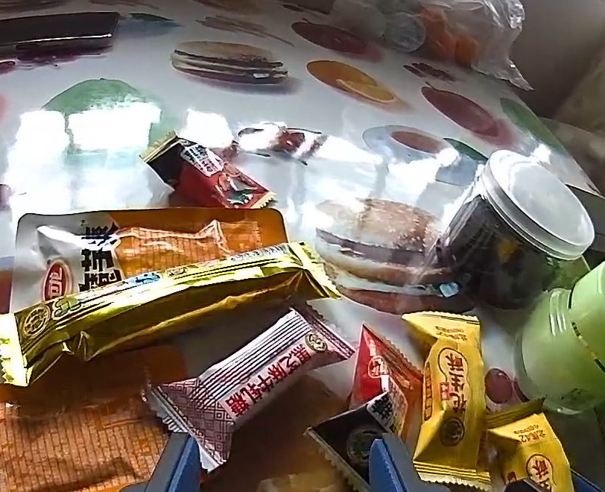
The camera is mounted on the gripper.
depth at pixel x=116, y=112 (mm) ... 262
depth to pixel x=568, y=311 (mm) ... 177
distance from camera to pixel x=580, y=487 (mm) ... 145
